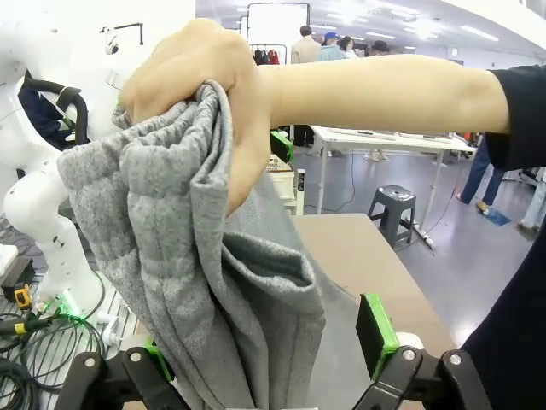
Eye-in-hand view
- how far away is the surface at <350, 139> from the camera in this shot
No need to be exact.
- 1.7 meters
- Tell me the distance between the surface at <541, 205> and the surface at <174, 16>. No need to be exact.
- 4.6 meters
- How far would I have to move to get from the surface at <409, 22> to the surface at <507, 190> in a straight line? No need to be exact.
- 3.6 meters
- Of the surface at <507, 190> and the surface at <369, 12>, which is a longer way from the camera?
- The surface at <369, 12>
- What is the depth value of the surface at <409, 22>? No need to be exact.
- 4.7 meters
- Work out whether the surface at <541, 205> or the surface at <174, 16> is the more distant one.
- The surface at <174, 16>
